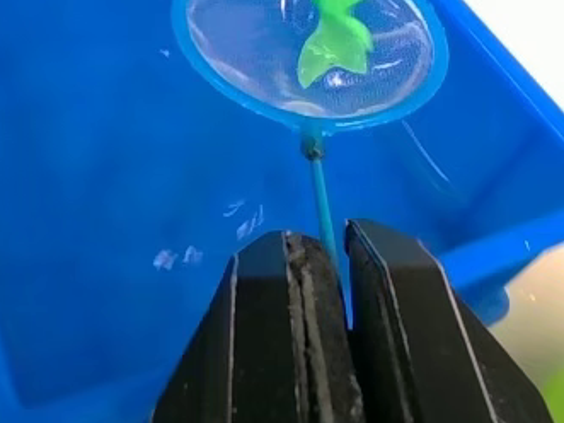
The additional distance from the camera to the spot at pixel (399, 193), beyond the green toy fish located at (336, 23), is 7.0 cm.
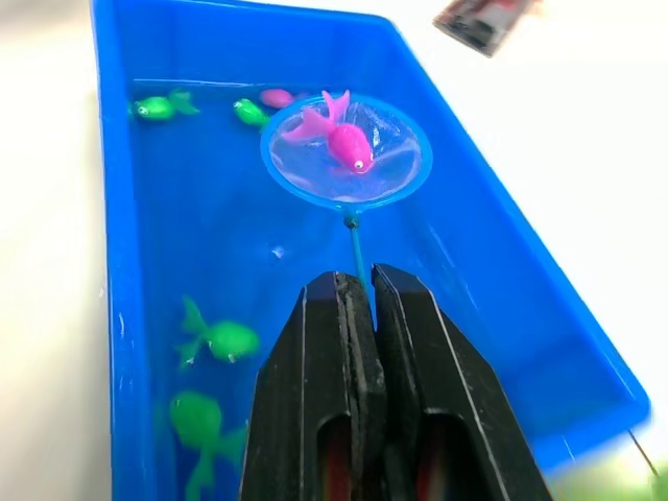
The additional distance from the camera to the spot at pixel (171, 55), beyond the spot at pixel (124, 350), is 14.1 cm.
